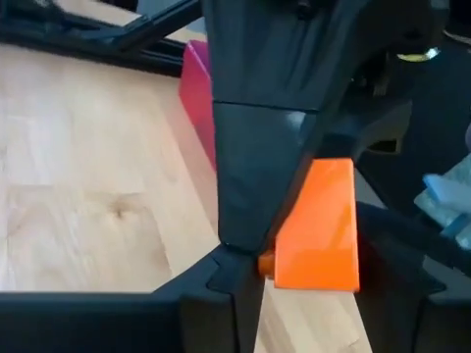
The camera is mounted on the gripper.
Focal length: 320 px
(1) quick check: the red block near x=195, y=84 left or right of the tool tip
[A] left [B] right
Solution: [A] left
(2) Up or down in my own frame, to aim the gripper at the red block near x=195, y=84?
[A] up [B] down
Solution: [A] up
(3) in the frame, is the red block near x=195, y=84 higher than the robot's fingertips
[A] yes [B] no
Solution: [A] yes
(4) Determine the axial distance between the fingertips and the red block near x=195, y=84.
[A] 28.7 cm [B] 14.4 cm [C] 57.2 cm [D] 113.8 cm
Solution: [A] 28.7 cm
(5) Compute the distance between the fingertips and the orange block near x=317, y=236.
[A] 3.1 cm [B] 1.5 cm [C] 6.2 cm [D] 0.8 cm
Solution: [A] 3.1 cm
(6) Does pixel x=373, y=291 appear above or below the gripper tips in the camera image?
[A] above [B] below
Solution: [B] below
